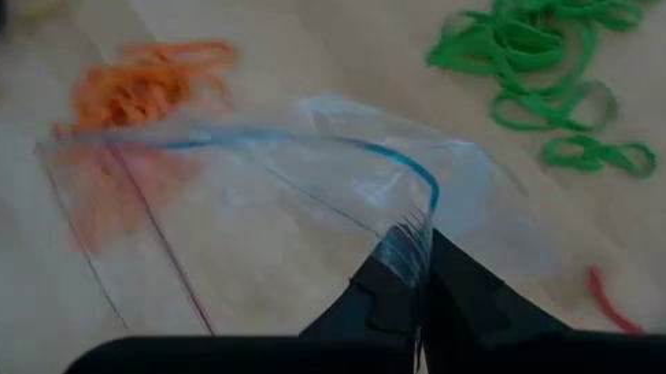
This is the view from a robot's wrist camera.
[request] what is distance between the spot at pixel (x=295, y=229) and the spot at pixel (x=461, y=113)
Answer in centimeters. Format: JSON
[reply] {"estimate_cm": 12.2}
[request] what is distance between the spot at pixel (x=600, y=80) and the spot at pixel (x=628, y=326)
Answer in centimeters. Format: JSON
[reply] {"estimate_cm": 13.0}
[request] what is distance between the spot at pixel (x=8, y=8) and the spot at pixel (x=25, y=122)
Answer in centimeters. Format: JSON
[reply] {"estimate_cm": 10.5}
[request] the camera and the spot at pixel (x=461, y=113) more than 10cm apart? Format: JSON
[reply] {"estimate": true}
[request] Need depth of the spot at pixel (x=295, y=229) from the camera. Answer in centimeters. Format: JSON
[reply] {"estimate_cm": 28.0}
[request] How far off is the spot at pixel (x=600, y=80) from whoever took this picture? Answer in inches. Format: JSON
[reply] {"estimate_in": 9.1}
